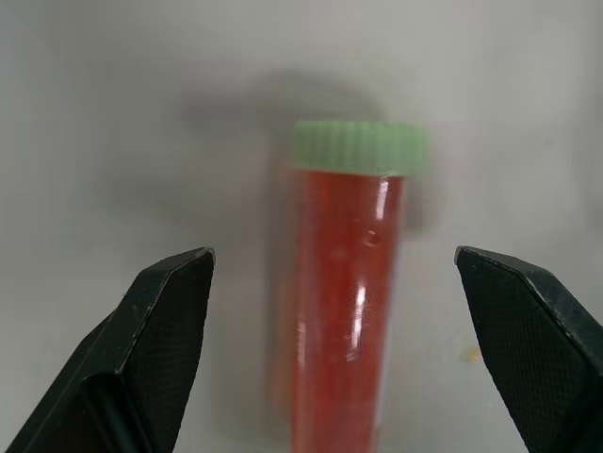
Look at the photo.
1 inch of clearance, enough for the matt green cap?
Yes.
How far away from the viewer does the matt green cap sit? Answer in a sentence.
It's 3.6 inches away.
